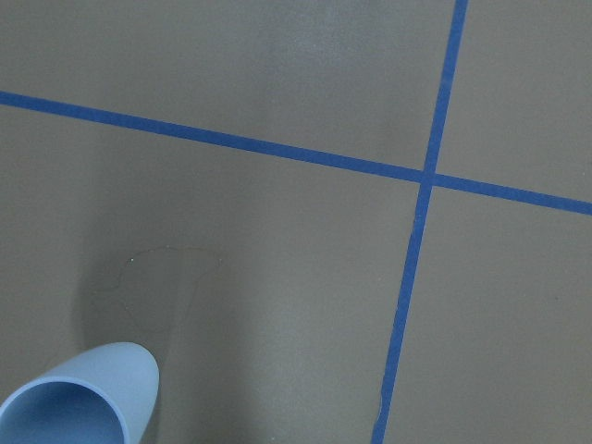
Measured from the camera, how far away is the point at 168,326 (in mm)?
345

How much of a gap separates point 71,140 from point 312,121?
0.19 m

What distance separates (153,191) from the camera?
340 mm

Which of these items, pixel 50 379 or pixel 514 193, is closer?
pixel 50 379

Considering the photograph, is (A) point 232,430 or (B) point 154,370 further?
(A) point 232,430

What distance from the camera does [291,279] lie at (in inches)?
13.68

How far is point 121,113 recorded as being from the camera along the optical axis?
337mm

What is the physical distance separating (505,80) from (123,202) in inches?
12.74

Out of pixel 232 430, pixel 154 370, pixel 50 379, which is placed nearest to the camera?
pixel 50 379

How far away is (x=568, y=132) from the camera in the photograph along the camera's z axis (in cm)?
35.1

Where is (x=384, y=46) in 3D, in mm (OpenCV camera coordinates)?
(71, -139, 342)

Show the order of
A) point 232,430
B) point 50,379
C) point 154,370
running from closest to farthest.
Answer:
point 50,379
point 154,370
point 232,430

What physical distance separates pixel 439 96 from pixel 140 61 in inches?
9.47

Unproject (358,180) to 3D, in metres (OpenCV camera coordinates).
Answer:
(0.050, -0.032, 0.346)

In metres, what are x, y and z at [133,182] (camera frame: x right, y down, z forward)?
(-0.129, -0.030, 0.339)

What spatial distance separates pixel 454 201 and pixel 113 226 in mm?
276

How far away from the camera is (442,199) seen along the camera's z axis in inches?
13.75

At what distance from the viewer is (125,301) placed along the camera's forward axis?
0.34m

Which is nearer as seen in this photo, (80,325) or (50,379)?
(50,379)

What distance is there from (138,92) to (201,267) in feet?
0.48

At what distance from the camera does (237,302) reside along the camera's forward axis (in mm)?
347

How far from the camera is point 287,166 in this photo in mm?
343

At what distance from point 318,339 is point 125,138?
0.22 m
